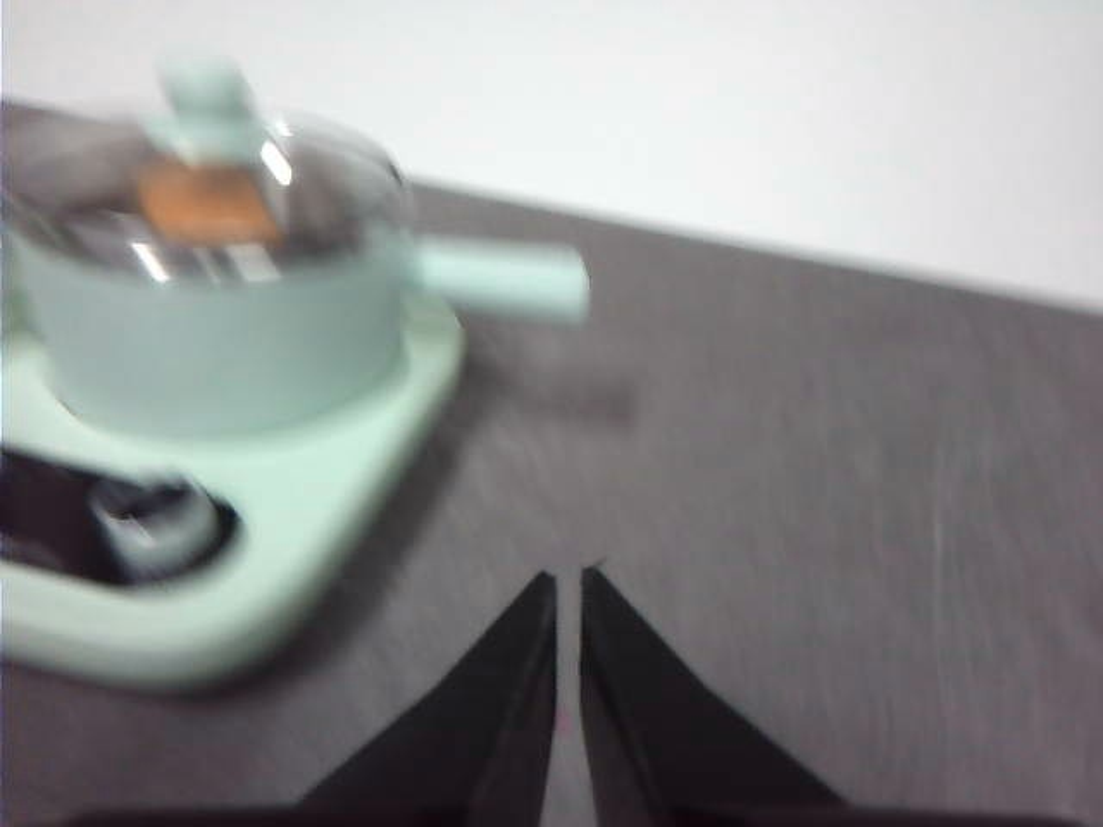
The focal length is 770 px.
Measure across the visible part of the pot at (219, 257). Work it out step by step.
True span ≈ 14.2 cm
Opposite edges: (219, 59), (345, 400)
Span in pixels = sqrt((345 - 219)^2 + (400 - 59)^2) = 364 px
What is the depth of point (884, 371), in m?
0.555
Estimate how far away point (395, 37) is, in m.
0.684
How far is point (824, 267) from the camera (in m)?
0.692
